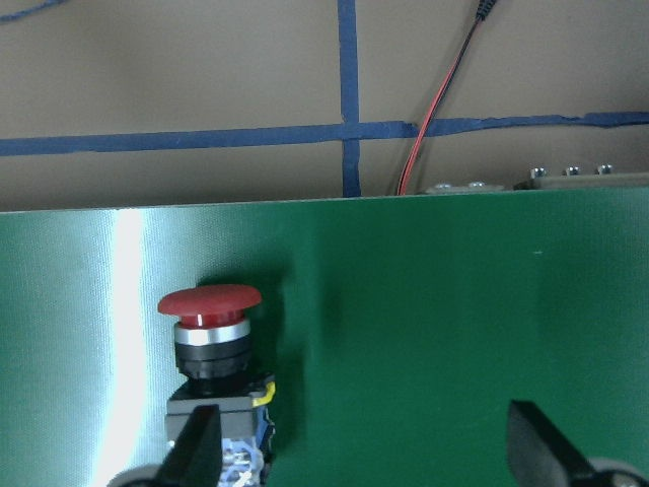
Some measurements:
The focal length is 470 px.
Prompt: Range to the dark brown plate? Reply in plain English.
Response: The camera can't see the dark brown plate from here.

